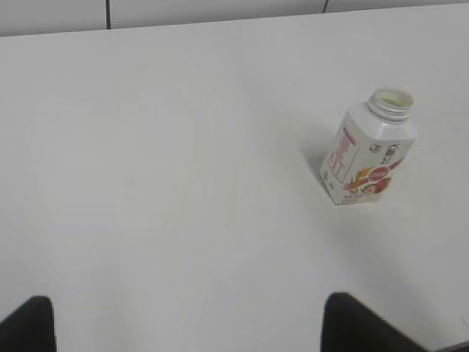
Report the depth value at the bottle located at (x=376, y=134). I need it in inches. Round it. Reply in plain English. The bottle located at (x=376, y=134) is at a depth of 16 inches.
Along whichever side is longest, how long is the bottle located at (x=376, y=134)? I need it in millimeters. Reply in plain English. From one end to the other, the bottle located at (x=376, y=134) is roughly 118 millimeters.
